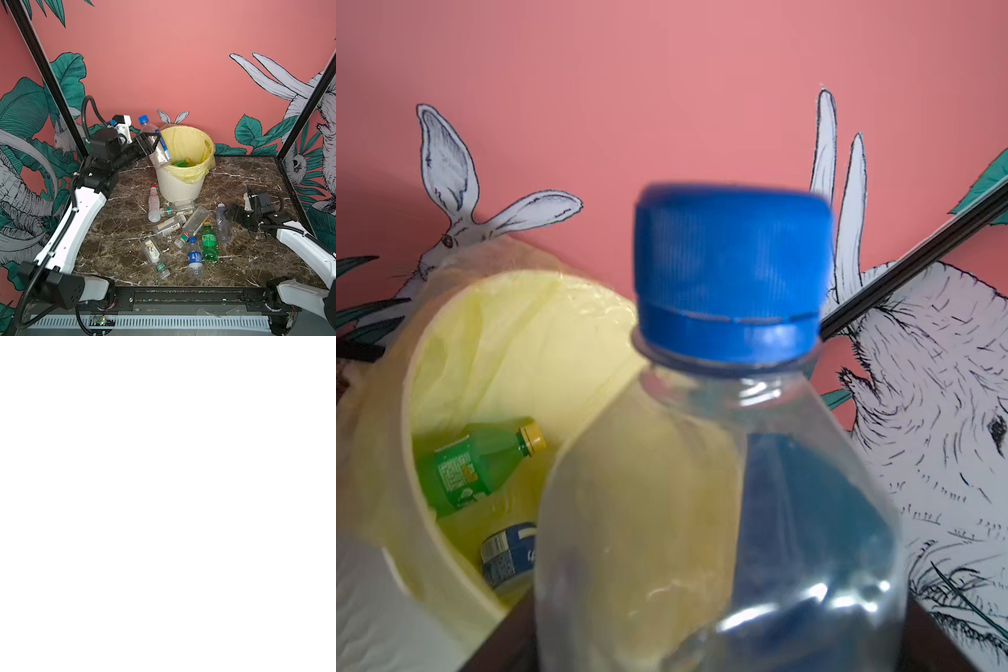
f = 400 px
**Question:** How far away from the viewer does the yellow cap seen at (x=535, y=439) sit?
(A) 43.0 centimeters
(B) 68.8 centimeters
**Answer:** A

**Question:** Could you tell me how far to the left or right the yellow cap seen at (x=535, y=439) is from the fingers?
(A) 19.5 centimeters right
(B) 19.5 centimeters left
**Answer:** B

